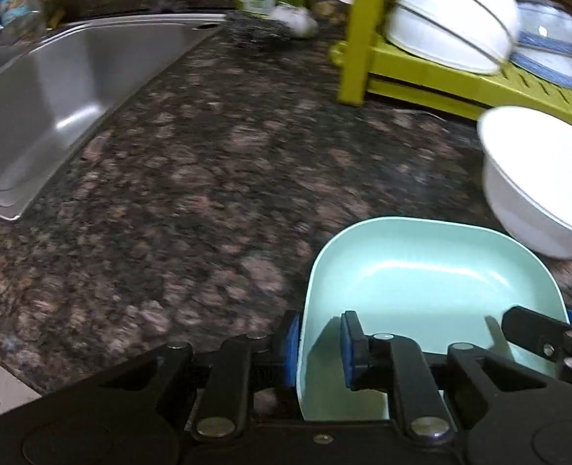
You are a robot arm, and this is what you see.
Q1. depth of the spot at (556, 239)
(Unit: m) Number only.
A1. 0.17

Q2. Find the depth of the spot at (471, 69). (Unit: m) Number only.
A2. 0.27

Q3. Estimate the real-world distance between the spot at (513, 88) and the spot at (543, 190). (Unit: m) Number only.
A3. 0.11

Q4. Please report the distance between the lens and the spot at (448, 101). (Unit: m) Number only.
A4. 0.30

Q5. How far off is the spot at (513, 88) from whoever took this picture, in m? Number only.
A5. 0.27

